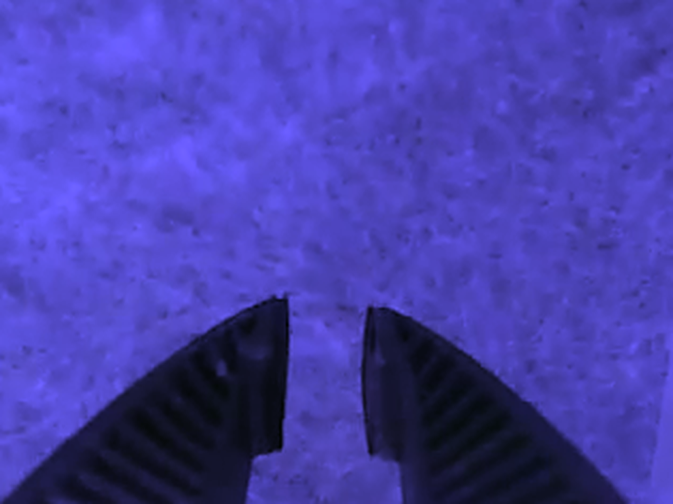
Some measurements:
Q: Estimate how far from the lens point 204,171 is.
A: 14.2 centimetres
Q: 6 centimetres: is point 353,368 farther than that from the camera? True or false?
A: True
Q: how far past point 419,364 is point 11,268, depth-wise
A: 2.4 centimetres
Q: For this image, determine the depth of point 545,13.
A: 13.8 centimetres
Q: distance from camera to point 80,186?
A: 14.2 centimetres
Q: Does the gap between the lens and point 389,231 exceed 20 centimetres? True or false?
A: False
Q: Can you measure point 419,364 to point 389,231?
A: 3.0 centimetres
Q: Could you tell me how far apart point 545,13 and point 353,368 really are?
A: 6.1 centimetres
